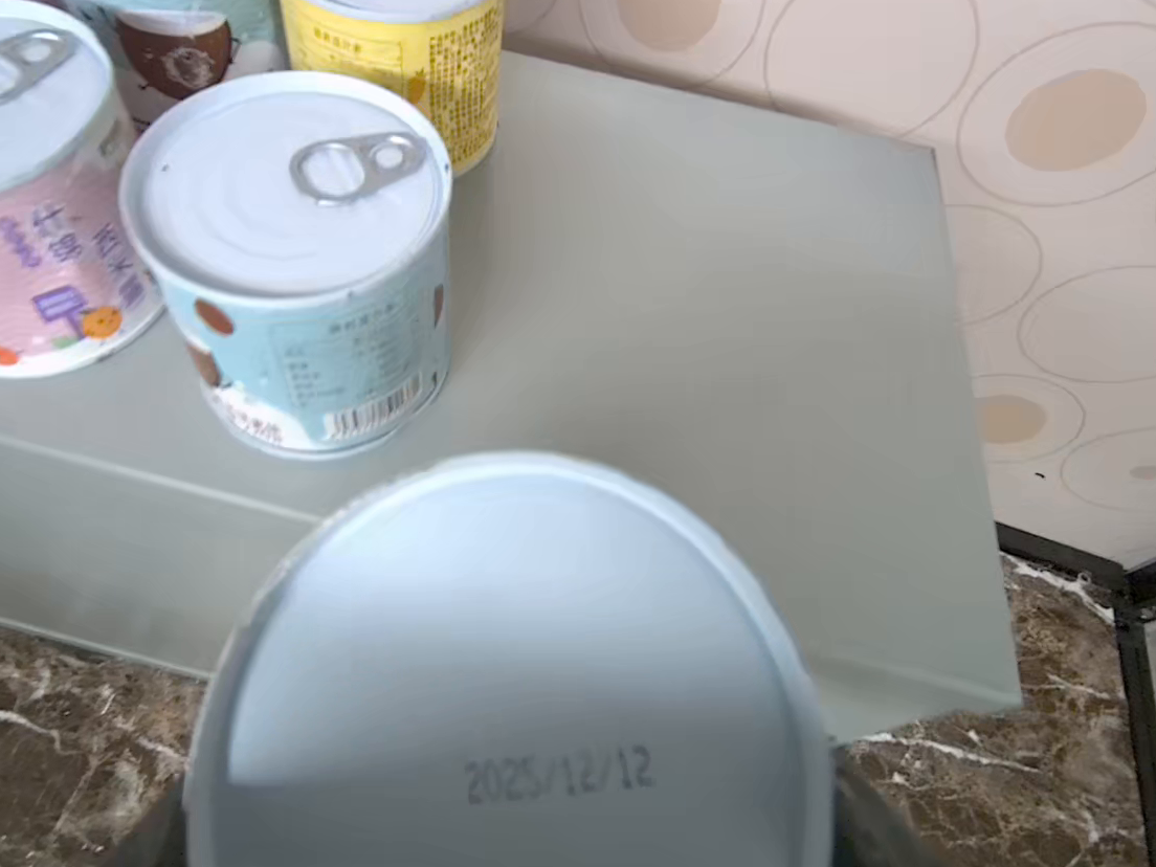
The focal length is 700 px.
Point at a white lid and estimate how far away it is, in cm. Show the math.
Position in the image: (514, 613)
Opposite edges: (195, 739), (824, 739)
Apparent span = 824 - 195 = 629 px
Real span ≈ 7.0 cm
Distance = focal length × real span / apparent span = 700 × 7.0 / 629 = 7.8 cm
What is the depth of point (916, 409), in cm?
22.5
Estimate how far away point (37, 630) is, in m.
0.472
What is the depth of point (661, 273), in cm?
24.3
